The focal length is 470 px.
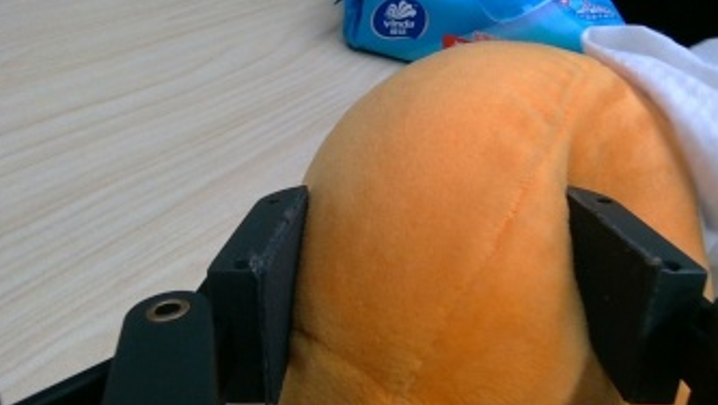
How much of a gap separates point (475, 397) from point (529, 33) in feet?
0.92

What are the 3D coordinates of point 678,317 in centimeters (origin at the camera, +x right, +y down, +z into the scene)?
(4.8, 1.7, 6.7)

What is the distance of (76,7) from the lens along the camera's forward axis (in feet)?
0.98

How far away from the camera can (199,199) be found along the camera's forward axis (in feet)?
0.68

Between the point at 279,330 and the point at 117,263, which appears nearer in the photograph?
the point at 279,330

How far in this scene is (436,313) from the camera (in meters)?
0.08

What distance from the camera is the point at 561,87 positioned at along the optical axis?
9.5 cm

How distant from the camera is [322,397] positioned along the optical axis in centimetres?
8.1

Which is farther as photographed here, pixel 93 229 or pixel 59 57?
pixel 59 57

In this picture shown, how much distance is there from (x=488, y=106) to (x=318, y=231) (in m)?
0.04

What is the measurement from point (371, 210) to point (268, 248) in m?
0.02

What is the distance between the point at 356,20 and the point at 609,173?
0.826 ft

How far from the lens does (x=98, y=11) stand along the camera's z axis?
300 millimetres

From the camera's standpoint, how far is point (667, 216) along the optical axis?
0.09 m

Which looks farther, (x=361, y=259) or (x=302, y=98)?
(x=302, y=98)

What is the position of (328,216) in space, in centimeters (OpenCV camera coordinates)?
(-0.6, 0.3, 9.2)

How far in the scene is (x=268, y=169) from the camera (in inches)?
9.00
